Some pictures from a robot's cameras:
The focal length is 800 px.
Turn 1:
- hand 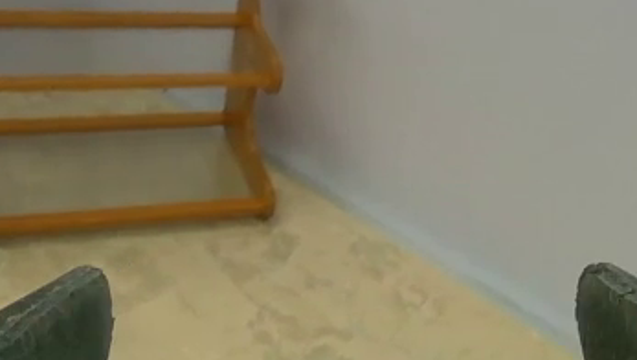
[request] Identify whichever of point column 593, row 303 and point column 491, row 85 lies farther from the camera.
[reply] point column 491, row 85
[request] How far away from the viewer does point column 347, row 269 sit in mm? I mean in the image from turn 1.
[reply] 848 mm
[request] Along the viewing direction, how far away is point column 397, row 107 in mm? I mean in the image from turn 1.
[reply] 873 mm
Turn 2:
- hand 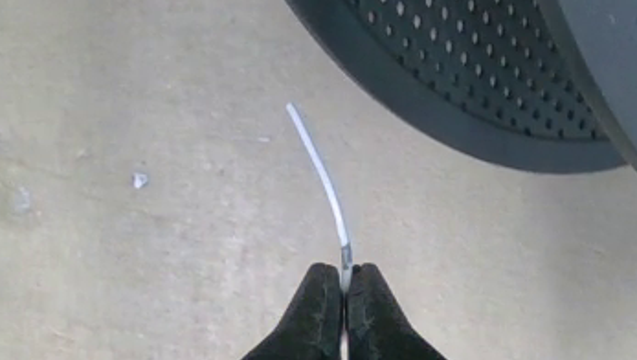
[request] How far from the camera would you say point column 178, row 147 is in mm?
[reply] 259 mm
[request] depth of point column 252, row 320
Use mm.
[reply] 259 mm
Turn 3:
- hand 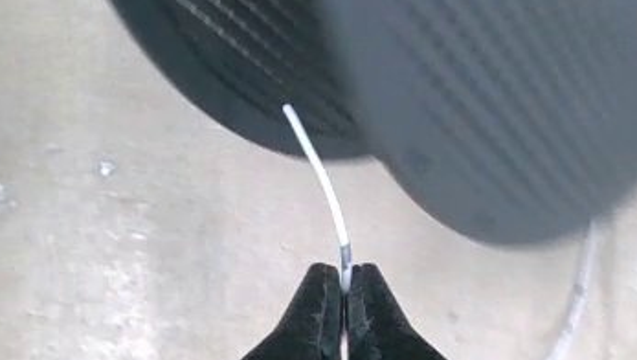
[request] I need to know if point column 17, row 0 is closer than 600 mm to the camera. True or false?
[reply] true
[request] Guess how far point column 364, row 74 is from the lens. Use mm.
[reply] 118 mm
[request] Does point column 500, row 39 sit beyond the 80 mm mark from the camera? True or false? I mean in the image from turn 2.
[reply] true
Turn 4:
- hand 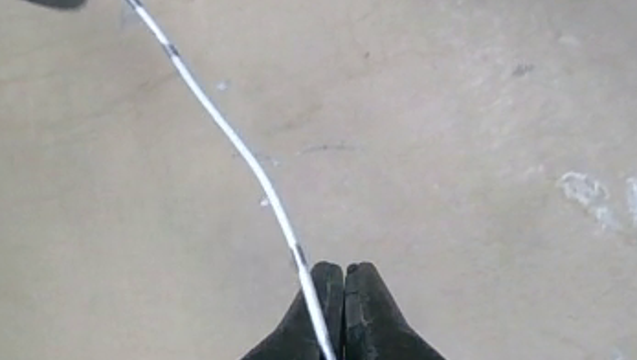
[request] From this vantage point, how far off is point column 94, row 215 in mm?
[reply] 438 mm
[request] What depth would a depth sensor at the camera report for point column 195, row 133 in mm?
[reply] 422 mm
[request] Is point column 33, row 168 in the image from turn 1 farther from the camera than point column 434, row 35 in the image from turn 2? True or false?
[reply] true
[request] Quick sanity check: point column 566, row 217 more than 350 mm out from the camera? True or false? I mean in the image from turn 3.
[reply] false
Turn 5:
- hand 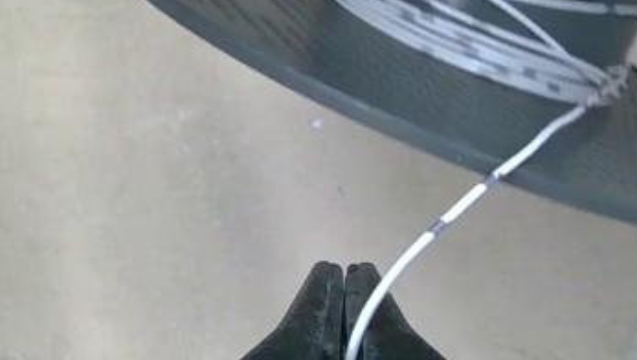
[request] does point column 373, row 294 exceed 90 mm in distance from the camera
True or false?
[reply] true
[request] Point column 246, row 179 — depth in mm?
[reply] 403 mm
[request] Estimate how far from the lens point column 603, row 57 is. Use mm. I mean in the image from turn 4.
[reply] 338 mm
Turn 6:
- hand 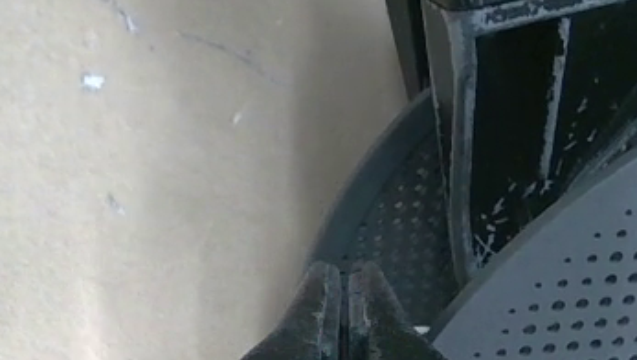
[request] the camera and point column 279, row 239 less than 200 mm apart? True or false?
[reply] false
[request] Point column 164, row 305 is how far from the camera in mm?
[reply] 240 mm
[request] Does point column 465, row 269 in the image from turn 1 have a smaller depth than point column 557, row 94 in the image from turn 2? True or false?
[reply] false
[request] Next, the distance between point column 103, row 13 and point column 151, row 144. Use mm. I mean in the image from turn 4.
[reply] 95 mm
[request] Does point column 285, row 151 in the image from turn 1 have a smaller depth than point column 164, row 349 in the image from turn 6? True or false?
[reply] false
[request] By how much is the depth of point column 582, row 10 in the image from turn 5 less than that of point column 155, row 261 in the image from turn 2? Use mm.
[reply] 88 mm
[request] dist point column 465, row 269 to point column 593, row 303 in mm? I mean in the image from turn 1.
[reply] 747 mm
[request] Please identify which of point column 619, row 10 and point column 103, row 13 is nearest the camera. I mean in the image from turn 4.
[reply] point column 619, row 10
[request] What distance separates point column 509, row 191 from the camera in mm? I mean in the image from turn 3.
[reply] 152 mm
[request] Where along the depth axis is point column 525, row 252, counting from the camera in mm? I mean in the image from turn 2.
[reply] 238 mm
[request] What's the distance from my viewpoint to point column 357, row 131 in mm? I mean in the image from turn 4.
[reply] 380 mm
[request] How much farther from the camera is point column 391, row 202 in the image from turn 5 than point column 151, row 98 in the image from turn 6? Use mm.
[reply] 137 mm
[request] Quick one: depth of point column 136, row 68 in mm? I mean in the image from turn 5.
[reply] 428 mm
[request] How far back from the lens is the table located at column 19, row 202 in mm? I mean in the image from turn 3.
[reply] 305 mm
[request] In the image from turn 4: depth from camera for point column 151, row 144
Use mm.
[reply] 433 mm
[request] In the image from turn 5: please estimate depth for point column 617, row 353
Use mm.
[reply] 345 mm
